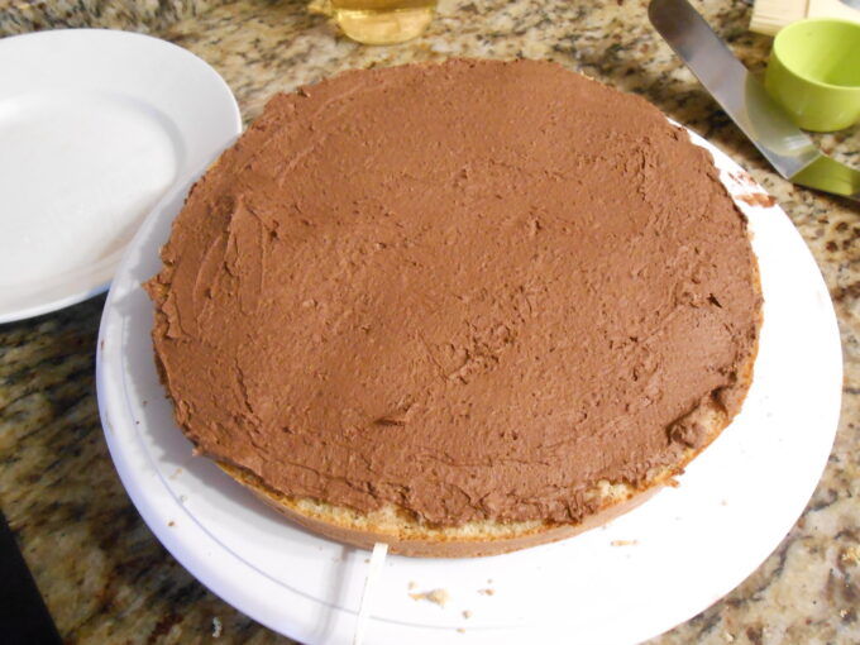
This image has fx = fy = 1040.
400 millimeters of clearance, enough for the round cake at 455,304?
yes
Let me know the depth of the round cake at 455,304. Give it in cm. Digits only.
40.4
